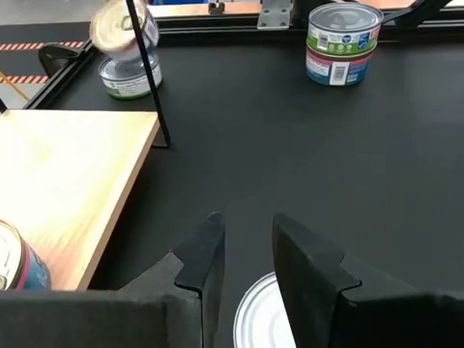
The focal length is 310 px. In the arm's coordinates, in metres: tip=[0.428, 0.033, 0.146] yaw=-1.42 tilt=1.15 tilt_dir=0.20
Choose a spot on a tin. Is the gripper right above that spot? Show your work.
Tin: pixel (343, 22)
Going straight down, the gripper lands at: (253, 341)
Gap right in the picture ≈ 0.135 m
Gap up in the picture ≈ 0.335 m
Picture right, in the arm's axes = (cos(yaw), sin(yaw)) = (cos(-1.42), sin(-1.42)) = (0.150, -0.989)
Picture up, in the arm's axes = (-sin(yaw), cos(yaw)) = (0.989, 0.150)
Move = gap right × picture right + gap up × picture up = 0.135 × (0.150, -0.989) + 0.335 × (0.989, 0.150) = (0.352, -0.083) m
New position = tip + move = (0.428, 0.033) + (0.352, -0.083) = (0.780, -0.050) m
Length of the move = √(0.352² + (-0.083)²) = 0.362 m
Lined up (within 0.02 m)? 0.362 ≥ 0.02, so no
